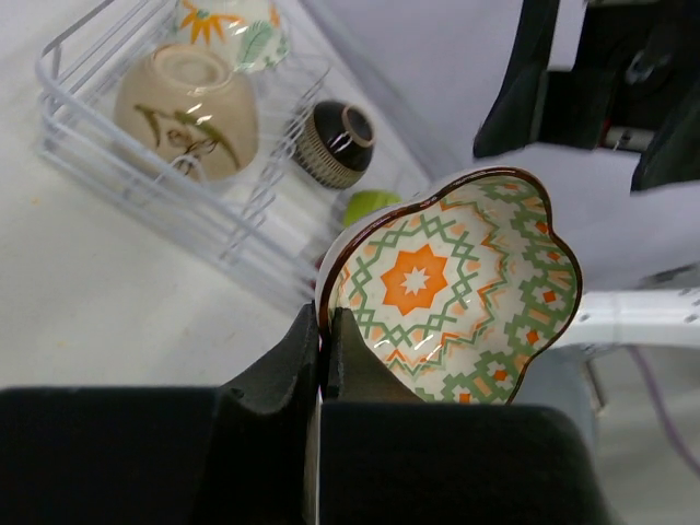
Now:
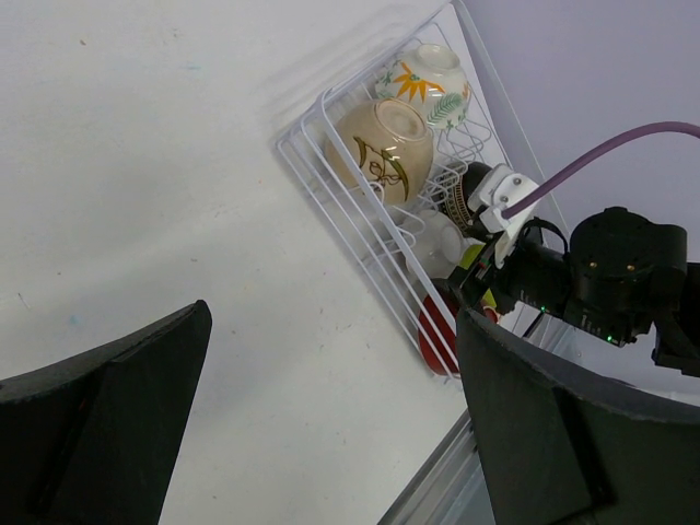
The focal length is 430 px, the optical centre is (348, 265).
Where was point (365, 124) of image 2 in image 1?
[143, 85]
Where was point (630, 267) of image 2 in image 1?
moved
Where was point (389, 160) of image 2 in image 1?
[195, 123]
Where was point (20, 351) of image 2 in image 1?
out of view
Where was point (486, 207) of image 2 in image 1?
moved
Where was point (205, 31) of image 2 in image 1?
out of view
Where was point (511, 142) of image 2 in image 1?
[364, 72]
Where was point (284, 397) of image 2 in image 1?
hidden
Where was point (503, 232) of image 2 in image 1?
moved
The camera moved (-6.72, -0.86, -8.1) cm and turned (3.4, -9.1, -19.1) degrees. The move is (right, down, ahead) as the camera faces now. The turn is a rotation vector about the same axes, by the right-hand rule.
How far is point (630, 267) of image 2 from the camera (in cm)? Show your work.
In image 1: it moved, so can't triangulate
Depth ≈ 29.4 cm
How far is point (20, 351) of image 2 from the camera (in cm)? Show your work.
In image 1: out of view, so can't triangulate
Depth ≈ 29.4 cm
